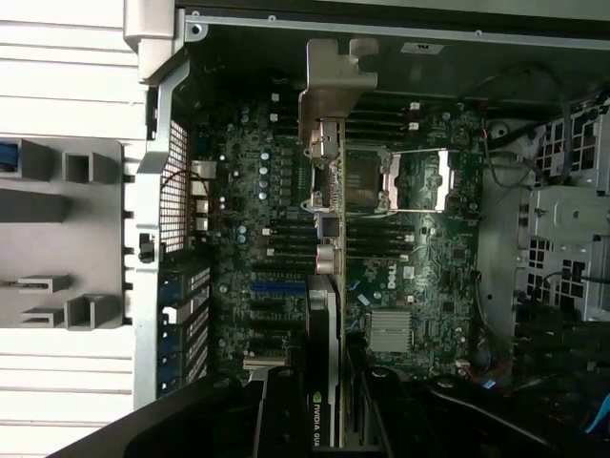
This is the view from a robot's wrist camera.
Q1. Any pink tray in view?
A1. no

Q2. Find the gpu. Give the pixel, then the depth in millimeters.
A2. (323, 325), 143 millimetres

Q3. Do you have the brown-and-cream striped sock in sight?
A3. no

